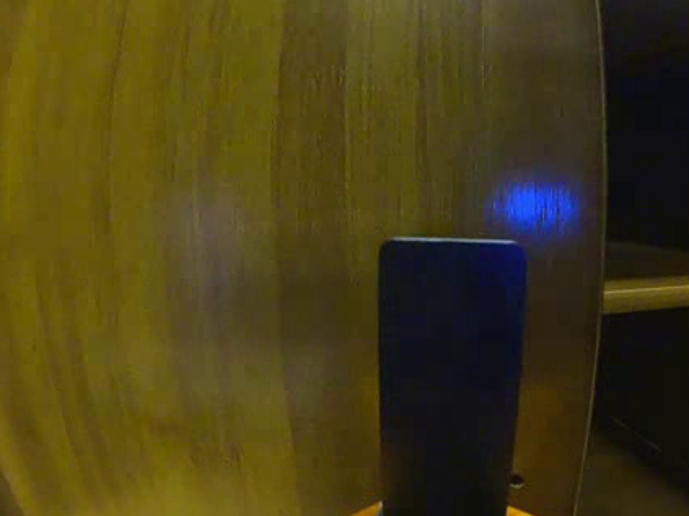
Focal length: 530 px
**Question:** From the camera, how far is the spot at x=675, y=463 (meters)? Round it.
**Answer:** approximately 0.41 metres

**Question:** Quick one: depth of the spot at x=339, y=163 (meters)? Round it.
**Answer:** approximately 0.15 metres

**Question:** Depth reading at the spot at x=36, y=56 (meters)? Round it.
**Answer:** approximately 0.14 metres

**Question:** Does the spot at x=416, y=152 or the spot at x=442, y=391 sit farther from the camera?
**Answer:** the spot at x=416, y=152

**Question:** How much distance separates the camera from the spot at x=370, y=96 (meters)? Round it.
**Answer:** approximately 0.14 metres

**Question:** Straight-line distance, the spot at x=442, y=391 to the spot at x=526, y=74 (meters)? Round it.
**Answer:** approximately 0.11 metres

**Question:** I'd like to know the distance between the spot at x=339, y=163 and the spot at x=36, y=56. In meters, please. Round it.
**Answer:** approximately 0.12 metres

